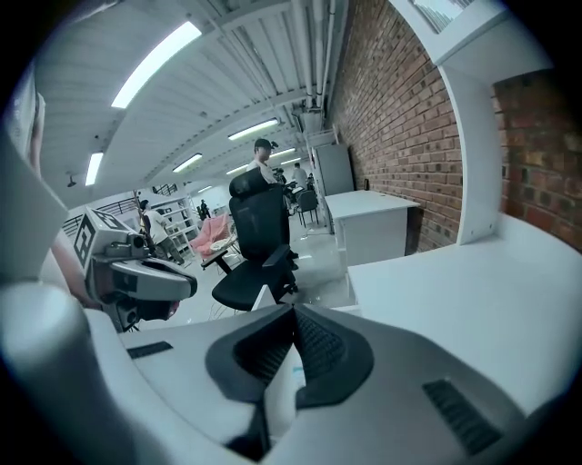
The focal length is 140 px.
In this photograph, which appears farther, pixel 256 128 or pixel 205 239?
pixel 256 128

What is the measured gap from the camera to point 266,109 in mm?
2219

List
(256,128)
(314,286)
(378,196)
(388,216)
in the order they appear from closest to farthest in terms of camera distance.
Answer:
(388,216) → (378,196) → (314,286) → (256,128)

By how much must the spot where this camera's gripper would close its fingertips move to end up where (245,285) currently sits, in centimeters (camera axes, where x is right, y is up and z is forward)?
(-31.4, -27.2, 73.5)

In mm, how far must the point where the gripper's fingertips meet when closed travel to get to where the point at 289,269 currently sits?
749

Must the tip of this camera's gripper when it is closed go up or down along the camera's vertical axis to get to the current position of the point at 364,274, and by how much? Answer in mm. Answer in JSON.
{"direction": "down", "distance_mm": 42}

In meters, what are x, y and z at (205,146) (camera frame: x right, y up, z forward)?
(-2.514, 2.556, 3.107)

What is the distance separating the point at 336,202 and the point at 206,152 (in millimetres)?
4392

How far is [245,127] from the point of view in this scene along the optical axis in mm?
2874

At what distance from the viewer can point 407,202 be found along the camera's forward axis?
2.660 ft

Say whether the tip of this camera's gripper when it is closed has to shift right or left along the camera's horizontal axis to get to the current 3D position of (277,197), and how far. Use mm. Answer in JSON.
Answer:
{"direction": "left", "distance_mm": 108}

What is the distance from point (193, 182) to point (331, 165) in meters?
5.12

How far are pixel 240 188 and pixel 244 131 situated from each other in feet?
8.89

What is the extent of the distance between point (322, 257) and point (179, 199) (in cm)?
542.5

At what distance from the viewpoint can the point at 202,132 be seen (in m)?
2.53

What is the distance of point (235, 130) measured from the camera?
112.46 inches

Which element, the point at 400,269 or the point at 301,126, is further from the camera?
the point at 301,126

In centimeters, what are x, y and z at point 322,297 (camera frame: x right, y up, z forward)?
(26.3, -57.5, 121.0)

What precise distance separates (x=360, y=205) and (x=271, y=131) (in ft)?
13.02

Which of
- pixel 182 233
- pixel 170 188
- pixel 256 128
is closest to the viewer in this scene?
pixel 256 128

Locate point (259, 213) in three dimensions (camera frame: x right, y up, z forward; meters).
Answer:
(-0.261, 0.168, 1.011)

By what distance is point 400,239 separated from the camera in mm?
840

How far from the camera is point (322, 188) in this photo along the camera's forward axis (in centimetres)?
227.2

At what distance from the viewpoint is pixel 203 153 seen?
11.163 ft

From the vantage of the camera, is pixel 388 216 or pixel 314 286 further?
pixel 314 286

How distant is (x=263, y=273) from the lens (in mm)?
926

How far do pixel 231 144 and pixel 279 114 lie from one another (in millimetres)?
1786
